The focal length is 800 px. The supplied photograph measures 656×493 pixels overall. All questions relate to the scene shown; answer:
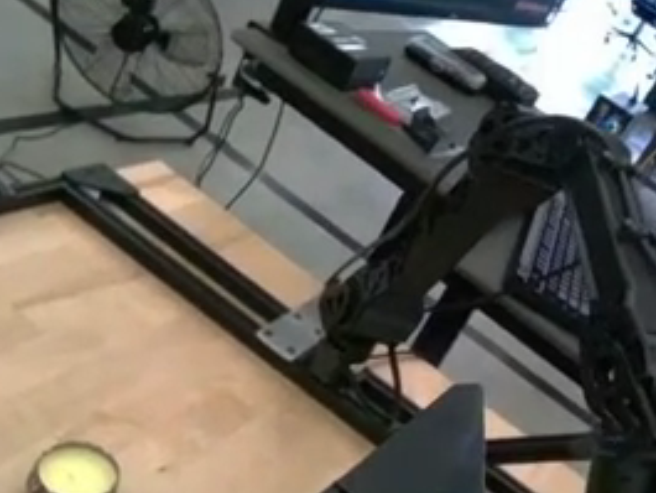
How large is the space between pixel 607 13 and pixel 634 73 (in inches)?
19.58

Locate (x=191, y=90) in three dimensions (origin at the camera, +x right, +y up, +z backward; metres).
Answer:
(-0.438, 0.526, -2.880)

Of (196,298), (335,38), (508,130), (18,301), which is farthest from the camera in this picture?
(335,38)

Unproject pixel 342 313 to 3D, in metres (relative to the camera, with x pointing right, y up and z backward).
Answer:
(0.019, -0.070, -0.852)

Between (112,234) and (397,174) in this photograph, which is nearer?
(112,234)

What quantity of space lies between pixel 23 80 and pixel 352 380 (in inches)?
93.48

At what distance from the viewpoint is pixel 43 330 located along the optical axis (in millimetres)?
808

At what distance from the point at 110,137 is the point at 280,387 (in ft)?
7.039

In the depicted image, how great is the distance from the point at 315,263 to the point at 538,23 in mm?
1329

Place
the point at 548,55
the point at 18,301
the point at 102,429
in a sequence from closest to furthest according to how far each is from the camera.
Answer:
the point at 102,429
the point at 18,301
the point at 548,55

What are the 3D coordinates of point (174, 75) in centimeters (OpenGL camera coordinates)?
(-48.9, 56.9, -285.4)

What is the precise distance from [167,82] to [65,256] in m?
2.058

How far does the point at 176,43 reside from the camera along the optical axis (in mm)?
2796

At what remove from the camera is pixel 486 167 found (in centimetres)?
62.6

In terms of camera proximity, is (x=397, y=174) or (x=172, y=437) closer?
(x=172, y=437)

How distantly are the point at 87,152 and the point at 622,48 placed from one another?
340.2cm

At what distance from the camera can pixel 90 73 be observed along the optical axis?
2886 mm

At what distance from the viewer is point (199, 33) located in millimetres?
2772

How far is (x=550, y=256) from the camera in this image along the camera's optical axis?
1.151 meters

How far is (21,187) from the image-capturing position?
3.112 feet

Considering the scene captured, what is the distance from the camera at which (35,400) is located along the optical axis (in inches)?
29.15

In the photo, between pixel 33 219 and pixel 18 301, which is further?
pixel 33 219

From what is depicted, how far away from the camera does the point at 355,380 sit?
0.884m
